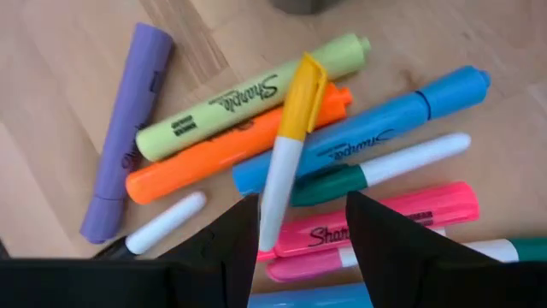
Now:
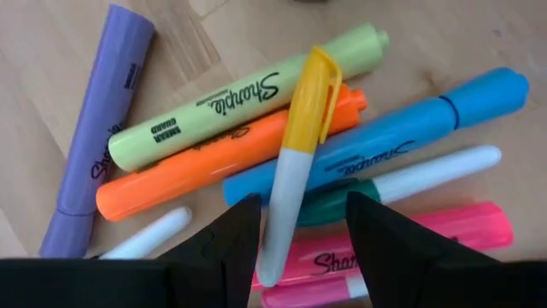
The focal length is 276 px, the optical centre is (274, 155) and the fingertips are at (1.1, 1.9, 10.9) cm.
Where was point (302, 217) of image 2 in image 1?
[297, 198]
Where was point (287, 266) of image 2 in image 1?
[287, 240]
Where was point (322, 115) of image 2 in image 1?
[309, 113]
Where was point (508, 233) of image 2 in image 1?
[475, 208]
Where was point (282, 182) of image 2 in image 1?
[276, 171]
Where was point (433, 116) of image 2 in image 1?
[409, 109]
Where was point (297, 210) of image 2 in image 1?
[291, 193]
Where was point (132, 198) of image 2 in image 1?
[156, 185]
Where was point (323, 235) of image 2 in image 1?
[317, 213]
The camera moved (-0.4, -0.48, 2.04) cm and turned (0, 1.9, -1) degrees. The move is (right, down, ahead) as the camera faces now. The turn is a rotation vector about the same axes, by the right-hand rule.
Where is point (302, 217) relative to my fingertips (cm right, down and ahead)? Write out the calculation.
In image 1: (297, 198)
Lens distortion: small
Corrected for the turn = (297, 198) rotated by (0, -1.9, 1) degrees = (287, 198)
Disparity in y = 198 - 217 = -19 px
Pixels from centre = 198 - 155 = 43 px
Depth = (focal length * move down - pixels from centre * move ahead) / disparity = (276 * (-0.48) - 43 * 2.04) / (-19) = (-132.48 - 87.72) / (-19) = -220.2 / (-19) = 11.6 cm
Right of the camera = (x - centre x) * depth / focal length = (302 - 274) * 11.6 / 276 = 1.2 cm
Down from the camera = (y - centre y) * depth / focal length = (217 - 155) * 11.6 / 276 = 2.6 cm
Offset = (right, down, depth) - fingertips = (1.2, 2.6, 11.6) - (1.1, 1.9, 10.9) = (0.1, 0.7, 0.7) cm
Between the fingers? yes
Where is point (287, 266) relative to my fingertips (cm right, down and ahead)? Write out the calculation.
In image 1: (287, 240)
Lens distortion: small
Corrected for the turn = (287, 240) rotated by (0, -1.9, 1) degrees = (276, 240)
Disparity in y = 240 - 266 = -26 px
Pixels from centre = 240 - 155 = 85 px
Depth = (focal length * move down - pixels from centre * move ahead) / disparity = (276 * (-0.48) - 85 * 2.04) / (-26) = (-132.48 - 173.4) / (-26) = -305.88 / (-26) = 11.8 cm
Right of the camera = (x - centre x) * depth / focal length = (287 - 274) * 11.8 / 276 = 0.6 cm
Down from the camera = (y - centre y) * depth / focal length = (266 - 155) * 11.8 / 276 = 4.7 cm
Offset = (right, down, depth) - fingertips = (0.6, 4.7, 11.8) - (1.1, 1.9, 10.9) = (-0.5, 2.8, 0.9) cm
Between the fingers? no
